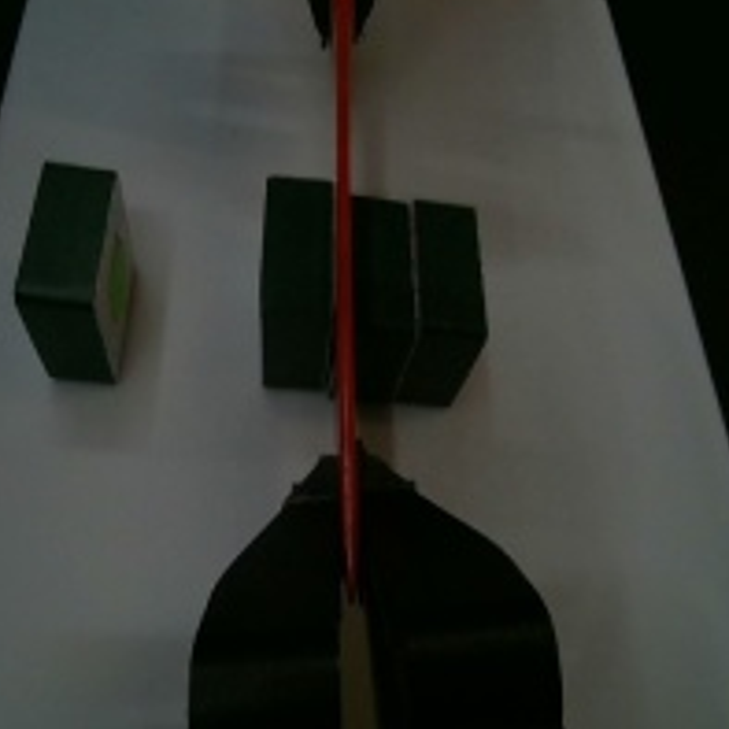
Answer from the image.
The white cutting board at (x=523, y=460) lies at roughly 18.5 centimetres from the camera.
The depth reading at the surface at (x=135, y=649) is 14.3 centimetres.
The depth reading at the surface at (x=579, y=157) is 24.0 centimetres.
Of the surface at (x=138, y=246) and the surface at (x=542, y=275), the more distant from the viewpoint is the surface at (x=542, y=275).
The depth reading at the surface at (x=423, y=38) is 24.5 centimetres.
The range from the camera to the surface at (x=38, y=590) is 14.4 centimetres.
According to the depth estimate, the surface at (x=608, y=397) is 20.0 centimetres from the camera.
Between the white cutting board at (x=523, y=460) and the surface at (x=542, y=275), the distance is 5.8 centimetres.
